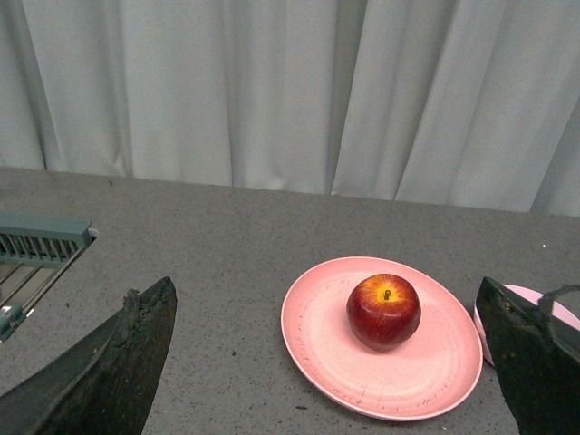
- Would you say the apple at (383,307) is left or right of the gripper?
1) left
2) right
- 2
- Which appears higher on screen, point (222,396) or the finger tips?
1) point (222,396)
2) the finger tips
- 2
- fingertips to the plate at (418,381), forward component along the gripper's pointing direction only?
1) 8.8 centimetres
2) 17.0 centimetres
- 2
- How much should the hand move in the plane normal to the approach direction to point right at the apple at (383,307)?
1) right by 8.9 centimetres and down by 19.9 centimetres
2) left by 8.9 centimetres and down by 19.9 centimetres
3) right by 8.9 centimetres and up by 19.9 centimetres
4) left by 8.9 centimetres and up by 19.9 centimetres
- 1
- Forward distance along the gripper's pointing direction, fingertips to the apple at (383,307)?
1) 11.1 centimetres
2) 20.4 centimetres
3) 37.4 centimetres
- 2
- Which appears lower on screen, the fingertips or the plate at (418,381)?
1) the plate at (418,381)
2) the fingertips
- 1
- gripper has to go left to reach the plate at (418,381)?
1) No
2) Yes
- 1
